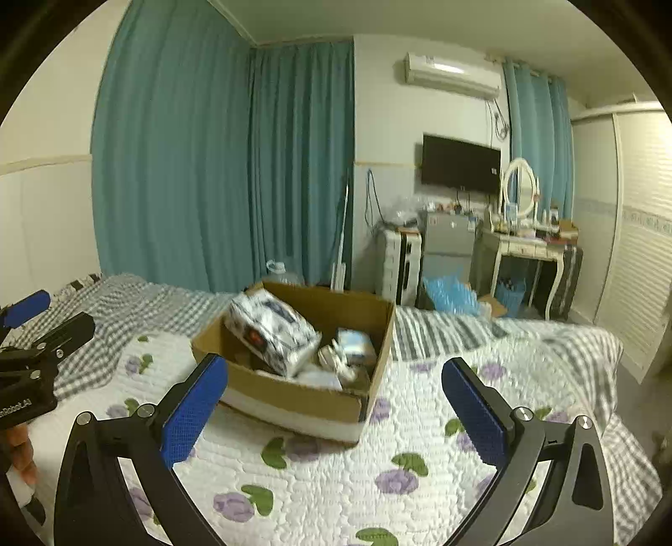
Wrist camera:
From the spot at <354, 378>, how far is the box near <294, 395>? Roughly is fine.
9 cm
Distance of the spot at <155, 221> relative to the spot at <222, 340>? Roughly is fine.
110 cm
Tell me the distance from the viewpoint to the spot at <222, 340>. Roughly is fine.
32 cm
